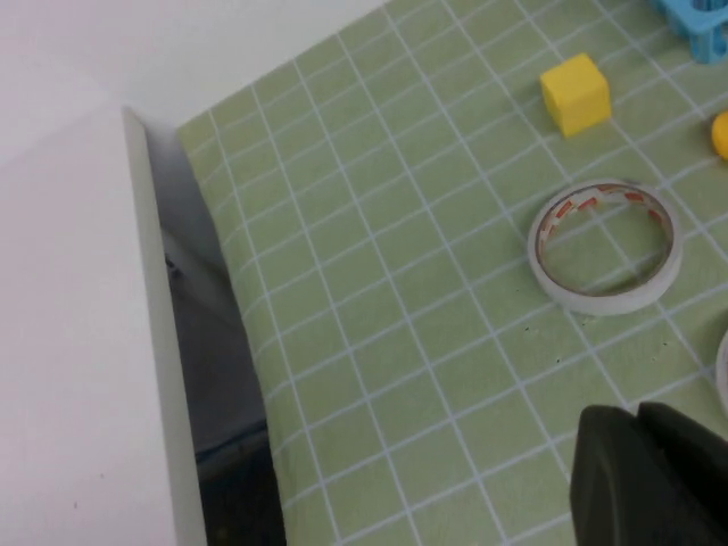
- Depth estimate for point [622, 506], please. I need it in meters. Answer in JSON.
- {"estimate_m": 0.08}
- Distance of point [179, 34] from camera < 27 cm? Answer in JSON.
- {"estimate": false}
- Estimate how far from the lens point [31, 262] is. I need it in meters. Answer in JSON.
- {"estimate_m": 0.61}
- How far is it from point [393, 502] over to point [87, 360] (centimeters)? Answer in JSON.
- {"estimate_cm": 25}
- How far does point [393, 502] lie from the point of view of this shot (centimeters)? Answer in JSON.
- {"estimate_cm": 44}
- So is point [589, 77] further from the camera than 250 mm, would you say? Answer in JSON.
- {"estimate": true}
